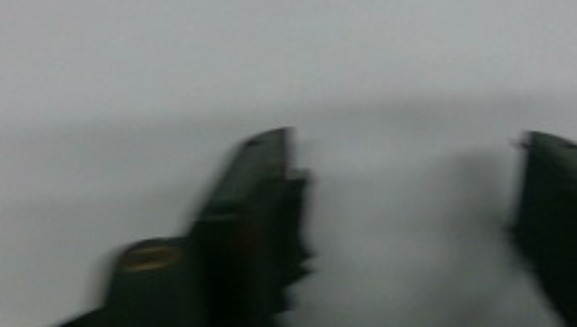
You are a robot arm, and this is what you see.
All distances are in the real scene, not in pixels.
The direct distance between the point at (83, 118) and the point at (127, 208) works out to 3 centimetres.
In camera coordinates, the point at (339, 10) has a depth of 14 centimetres.
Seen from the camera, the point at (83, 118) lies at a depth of 13 centimetres.
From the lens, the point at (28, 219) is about 12 centimetres away.
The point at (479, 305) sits 10 centimetres from the camera.
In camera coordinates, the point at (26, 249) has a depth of 12 centimetres.
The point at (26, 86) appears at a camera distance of 14 centimetres.
